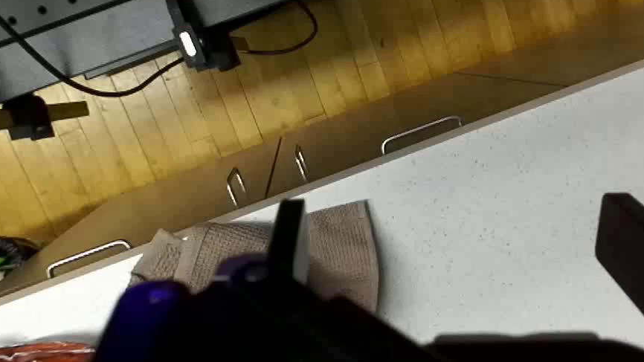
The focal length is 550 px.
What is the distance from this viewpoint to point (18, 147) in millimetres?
1439

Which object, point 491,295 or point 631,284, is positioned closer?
point 631,284

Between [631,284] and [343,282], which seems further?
[343,282]

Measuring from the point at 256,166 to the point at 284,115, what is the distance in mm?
423

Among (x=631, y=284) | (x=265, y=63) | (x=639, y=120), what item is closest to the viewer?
(x=631, y=284)

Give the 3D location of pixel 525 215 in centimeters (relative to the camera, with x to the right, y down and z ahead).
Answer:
(21.5, 3.6, 56.6)

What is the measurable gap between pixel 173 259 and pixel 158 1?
240 millimetres

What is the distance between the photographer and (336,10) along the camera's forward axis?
1387 mm

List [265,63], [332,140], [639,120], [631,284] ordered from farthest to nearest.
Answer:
[265,63] → [332,140] → [639,120] → [631,284]

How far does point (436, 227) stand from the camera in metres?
0.56

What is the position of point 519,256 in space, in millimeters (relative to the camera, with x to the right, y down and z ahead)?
(211, 81, 576)

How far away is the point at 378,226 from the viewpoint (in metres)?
0.56

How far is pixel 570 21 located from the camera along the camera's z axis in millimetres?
1405

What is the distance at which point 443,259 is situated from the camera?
1.876ft

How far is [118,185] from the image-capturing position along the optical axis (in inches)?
57.86

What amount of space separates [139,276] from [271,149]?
70.7 centimetres

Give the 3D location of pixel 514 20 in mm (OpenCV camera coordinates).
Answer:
(509, -424, 1401)

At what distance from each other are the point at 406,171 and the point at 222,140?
3.182 ft

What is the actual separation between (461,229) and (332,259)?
13.8cm

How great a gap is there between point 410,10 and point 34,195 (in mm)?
1093

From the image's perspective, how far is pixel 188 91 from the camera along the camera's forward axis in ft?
4.67

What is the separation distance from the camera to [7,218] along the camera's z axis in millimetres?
1478
